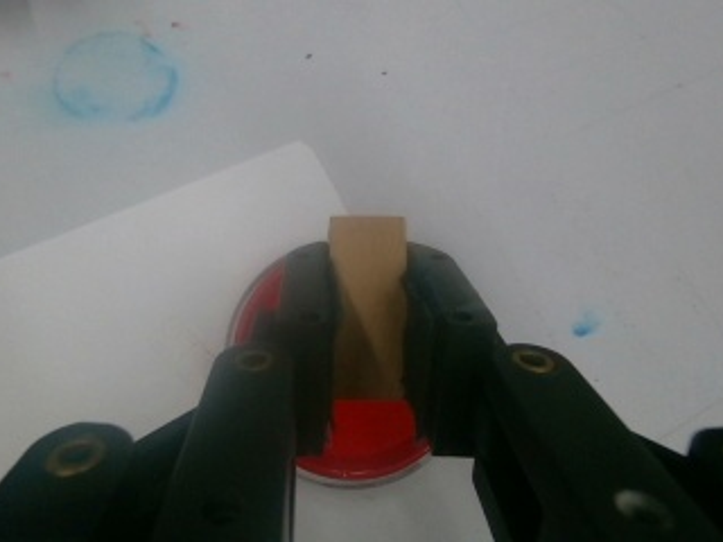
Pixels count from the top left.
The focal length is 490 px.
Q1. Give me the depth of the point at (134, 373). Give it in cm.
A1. 16 cm

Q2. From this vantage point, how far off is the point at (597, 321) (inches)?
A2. 8 in

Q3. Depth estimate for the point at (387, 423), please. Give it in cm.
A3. 15 cm

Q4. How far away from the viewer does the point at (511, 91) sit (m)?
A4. 0.22 m

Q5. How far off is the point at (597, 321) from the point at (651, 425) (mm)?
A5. 40 mm

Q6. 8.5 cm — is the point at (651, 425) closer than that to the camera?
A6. no

